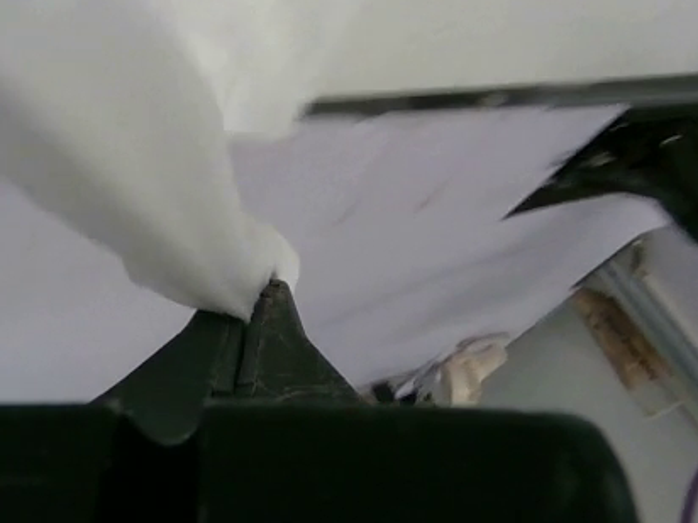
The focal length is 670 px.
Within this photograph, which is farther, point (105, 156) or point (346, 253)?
point (346, 253)

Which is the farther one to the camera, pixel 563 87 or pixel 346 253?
pixel 346 253

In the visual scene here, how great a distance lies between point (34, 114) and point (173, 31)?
0.165 ft

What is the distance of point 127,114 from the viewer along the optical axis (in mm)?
213

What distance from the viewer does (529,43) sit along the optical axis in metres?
0.314

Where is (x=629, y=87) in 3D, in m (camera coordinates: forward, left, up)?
(0.420, -0.171, 0.108)

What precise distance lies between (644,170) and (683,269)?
38.6cm

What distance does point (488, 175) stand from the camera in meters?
0.422

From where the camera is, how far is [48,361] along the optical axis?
1.118 ft

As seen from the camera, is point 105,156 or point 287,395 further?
point 105,156

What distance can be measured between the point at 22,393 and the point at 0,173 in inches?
7.78

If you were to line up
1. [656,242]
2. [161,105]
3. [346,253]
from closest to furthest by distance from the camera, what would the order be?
1. [161,105]
2. [346,253]
3. [656,242]

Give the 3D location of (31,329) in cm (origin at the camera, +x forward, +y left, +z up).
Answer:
(30.4, 15.1, -3.2)

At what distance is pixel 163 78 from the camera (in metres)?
0.211

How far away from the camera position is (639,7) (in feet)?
1.104

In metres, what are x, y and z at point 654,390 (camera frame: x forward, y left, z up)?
(0.886, -0.381, -0.160)

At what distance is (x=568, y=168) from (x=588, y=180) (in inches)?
1.34

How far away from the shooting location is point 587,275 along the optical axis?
88.4 cm

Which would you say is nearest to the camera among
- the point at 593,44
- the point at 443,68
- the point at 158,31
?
the point at 158,31

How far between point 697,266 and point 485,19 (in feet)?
2.122

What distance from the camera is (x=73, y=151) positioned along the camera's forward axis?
0.693 feet

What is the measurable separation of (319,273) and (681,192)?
264mm

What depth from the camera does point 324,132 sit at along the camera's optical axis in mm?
285
